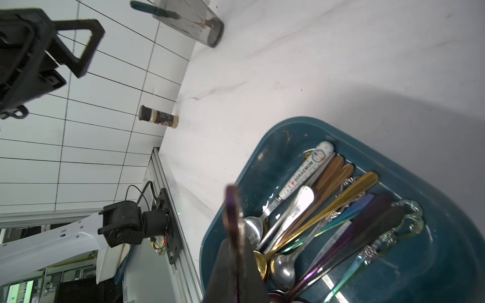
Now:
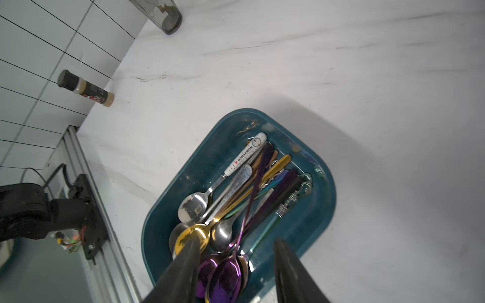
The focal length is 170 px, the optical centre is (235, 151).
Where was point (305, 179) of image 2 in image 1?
[409, 211]
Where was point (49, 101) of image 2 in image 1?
[138, 131]
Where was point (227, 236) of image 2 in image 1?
[290, 274]
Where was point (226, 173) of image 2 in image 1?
[281, 196]
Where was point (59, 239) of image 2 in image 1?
[152, 243]
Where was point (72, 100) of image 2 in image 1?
[151, 127]
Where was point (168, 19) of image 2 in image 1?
[211, 33]
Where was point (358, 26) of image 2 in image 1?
out of view
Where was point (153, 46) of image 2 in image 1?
[203, 63]
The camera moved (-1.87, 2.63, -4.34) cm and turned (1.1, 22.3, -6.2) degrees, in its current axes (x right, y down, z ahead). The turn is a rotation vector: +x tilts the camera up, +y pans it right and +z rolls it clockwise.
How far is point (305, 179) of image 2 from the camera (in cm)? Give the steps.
Match in image 1: (409, 211)
Lens distortion: small
Corrected for the turn = (409, 211) rotated by (-1.1, -22.3, 6.2) degrees = (304, 211)
Disparity in y = 211 - 179 = 32 px
Pixels from centre = 211 - 151 = 60 px
Depth = (focal length * move down - pixels from centre * move ahead) / disparity = (170 * 2.63 - 60 * (-4.34)) / 32 = (447.1 - (-260.4)) / 32 = 707.5 / 32 = 22.1 cm
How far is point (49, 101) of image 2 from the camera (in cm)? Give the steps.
Match in image 1: (138, 131)
Lens distortion: small
Corrected for the turn = (138, 131) rotated by (-1.1, -22.3, 6.2) degrees = (23, 108)
Disparity in x = 23 - 49 = -26 px
Pixels from centre = 23 - 235 = -212 px
Depth = (focal length * move right - pixels from centre * move ahead) / disparity = (170 * (-1.87) - (-212) * (-4.34)) / (-26) = (-317.9 - 920.08) / (-26) = -1237.98 / (-26) = 47.6 cm
